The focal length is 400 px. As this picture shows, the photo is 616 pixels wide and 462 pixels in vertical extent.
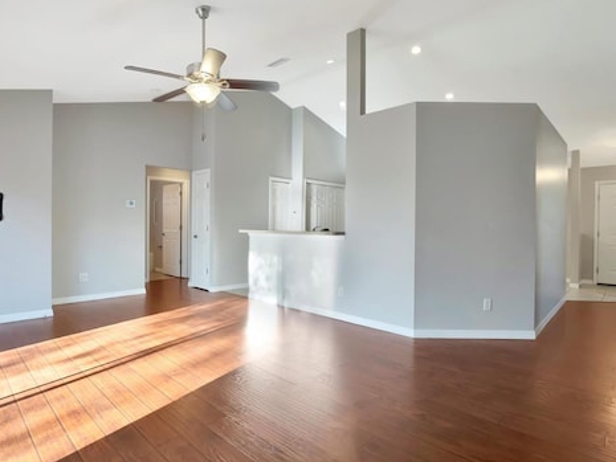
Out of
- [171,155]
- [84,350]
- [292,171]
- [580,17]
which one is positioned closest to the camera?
[84,350]

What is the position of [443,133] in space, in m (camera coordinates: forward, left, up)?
(4.41, -1.39, 1.03)

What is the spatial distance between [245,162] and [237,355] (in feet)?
14.3

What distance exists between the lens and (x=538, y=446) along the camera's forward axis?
7.56 feet

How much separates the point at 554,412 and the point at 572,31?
3.97 meters

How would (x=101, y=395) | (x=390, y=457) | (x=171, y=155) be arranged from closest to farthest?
(x=390, y=457) < (x=101, y=395) < (x=171, y=155)

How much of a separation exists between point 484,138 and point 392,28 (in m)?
1.69

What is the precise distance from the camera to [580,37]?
186 inches

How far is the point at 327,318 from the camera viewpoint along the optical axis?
5078mm

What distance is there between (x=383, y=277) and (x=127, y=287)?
4015mm

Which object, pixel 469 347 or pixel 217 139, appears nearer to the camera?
pixel 469 347

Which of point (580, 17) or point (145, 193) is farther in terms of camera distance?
point (145, 193)

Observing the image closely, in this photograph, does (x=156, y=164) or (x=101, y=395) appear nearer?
(x=101, y=395)

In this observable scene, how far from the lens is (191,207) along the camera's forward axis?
7.17 metres

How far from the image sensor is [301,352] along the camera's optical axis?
12.2 ft

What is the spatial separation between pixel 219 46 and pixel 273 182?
11.9 feet

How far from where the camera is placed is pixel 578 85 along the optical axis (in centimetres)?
568

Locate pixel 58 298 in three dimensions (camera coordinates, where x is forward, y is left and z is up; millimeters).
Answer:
(5366, 3560, -964)

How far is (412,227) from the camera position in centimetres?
439

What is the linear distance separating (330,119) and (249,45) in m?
4.00

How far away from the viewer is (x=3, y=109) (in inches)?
165

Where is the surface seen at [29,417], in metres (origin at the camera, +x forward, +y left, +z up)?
(2.26, 1.70, -1.14)

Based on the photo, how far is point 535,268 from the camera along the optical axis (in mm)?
4504
